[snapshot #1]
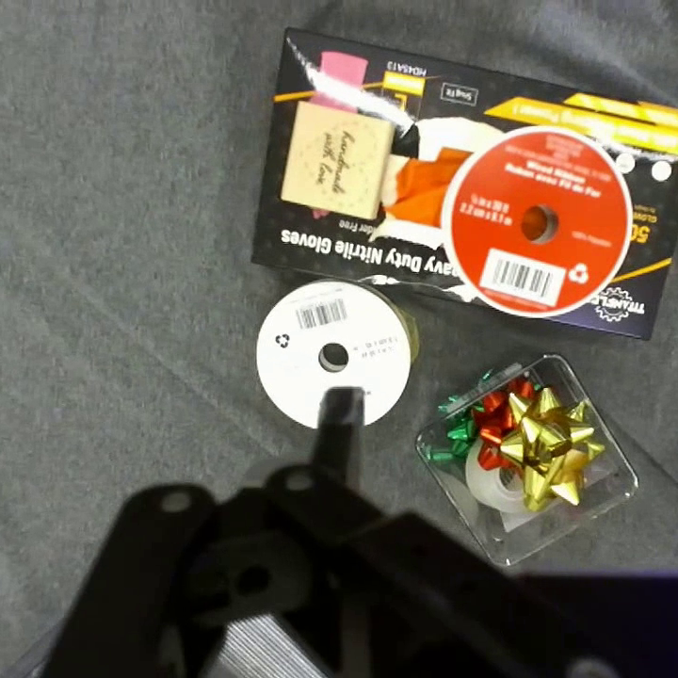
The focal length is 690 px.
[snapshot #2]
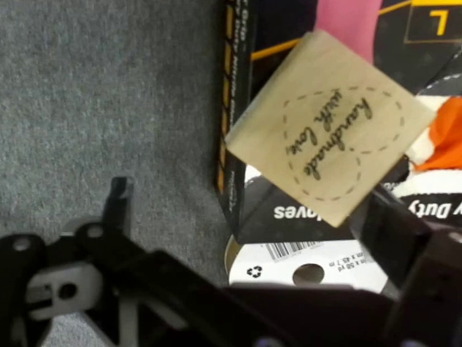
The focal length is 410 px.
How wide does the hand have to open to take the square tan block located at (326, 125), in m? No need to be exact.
~0.06 metres

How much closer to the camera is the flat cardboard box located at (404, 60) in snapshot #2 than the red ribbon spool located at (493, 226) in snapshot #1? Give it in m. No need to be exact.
0.21 metres

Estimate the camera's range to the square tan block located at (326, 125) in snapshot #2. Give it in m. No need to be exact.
~0.15 metres

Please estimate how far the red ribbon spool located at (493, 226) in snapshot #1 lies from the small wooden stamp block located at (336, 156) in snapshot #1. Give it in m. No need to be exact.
~0.09 metres

